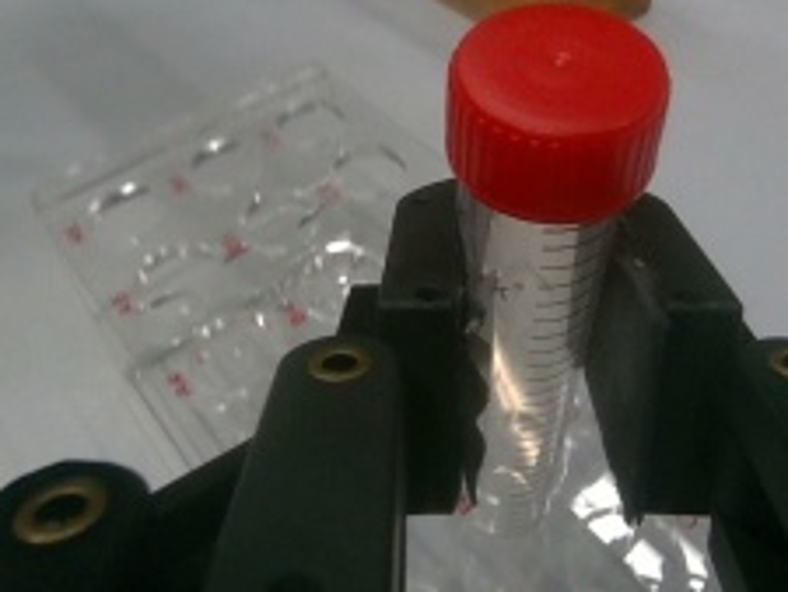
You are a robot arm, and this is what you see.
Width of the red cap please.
0.6 in, roughly.

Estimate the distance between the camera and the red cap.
Close to 2.3 in.

